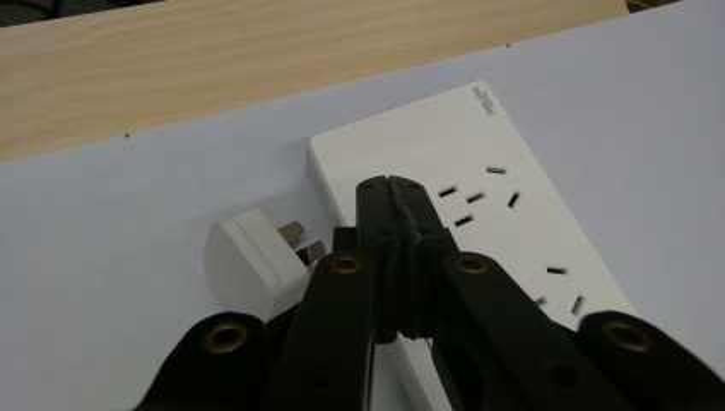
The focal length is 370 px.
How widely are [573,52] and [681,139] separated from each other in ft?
0.242

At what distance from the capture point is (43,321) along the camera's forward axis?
13.3cm

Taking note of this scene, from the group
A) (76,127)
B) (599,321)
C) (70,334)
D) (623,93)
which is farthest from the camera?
(623,93)

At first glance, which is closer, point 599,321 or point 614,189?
point 599,321

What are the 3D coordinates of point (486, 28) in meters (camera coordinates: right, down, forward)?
(0.081, -0.116, 0.241)

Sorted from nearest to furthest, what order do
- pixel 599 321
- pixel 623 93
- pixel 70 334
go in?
pixel 599 321, pixel 70 334, pixel 623 93

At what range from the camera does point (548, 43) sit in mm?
212

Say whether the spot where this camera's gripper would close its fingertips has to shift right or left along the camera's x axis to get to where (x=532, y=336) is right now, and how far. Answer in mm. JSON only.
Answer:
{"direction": "right", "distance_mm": 16}

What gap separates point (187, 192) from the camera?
0.511 feet

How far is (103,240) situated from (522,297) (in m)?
0.153

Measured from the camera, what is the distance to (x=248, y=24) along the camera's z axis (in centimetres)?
21.4

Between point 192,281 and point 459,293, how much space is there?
0.115 metres

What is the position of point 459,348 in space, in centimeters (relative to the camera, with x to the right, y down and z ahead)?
(1.8, 2.7, 7.0)

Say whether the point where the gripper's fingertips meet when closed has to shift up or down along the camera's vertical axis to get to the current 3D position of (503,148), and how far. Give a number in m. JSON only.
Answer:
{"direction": "up", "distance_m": 0.031}

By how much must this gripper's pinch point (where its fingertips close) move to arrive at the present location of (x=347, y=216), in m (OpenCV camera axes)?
(-0.015, -0.004, 0.021)

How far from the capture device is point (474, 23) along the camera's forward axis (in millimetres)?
242

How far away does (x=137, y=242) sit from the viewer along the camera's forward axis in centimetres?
14.6

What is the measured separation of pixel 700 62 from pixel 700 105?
3.3 cm

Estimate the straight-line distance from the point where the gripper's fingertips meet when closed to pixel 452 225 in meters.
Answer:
0.034

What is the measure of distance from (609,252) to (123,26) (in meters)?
0.274

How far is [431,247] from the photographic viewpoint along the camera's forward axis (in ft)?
0.257

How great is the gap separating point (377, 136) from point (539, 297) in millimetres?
85

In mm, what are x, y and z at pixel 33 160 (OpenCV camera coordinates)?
(-136, -19, 153)

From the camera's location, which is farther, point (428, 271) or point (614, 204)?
point (614, 204)

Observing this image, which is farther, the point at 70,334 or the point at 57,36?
the point at 57,36

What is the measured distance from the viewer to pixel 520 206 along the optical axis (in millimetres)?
144

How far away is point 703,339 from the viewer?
0.160 metres
